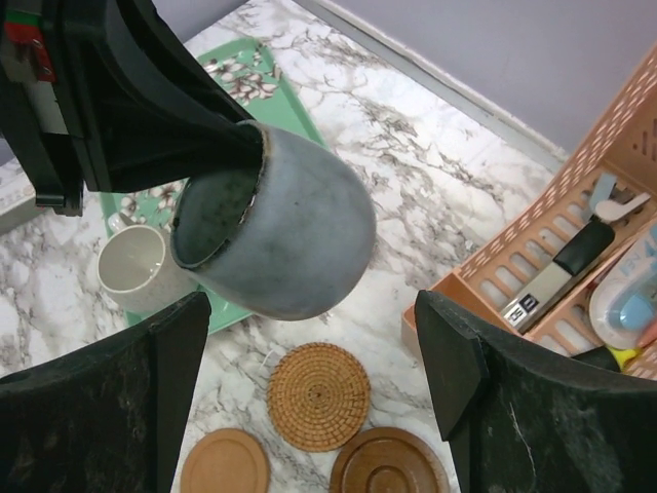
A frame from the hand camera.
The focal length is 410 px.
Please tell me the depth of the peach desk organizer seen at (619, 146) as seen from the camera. Roughly 0.436 metres from the viewpoint.
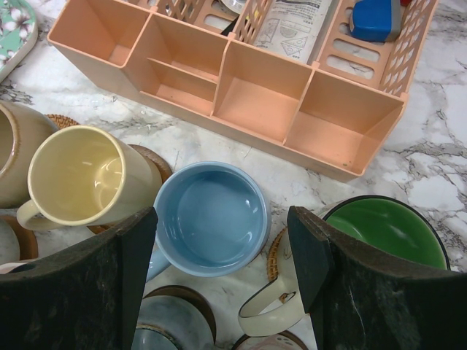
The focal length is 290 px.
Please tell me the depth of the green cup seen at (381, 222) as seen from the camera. Roughly 0.238 metres from the viewpoint.
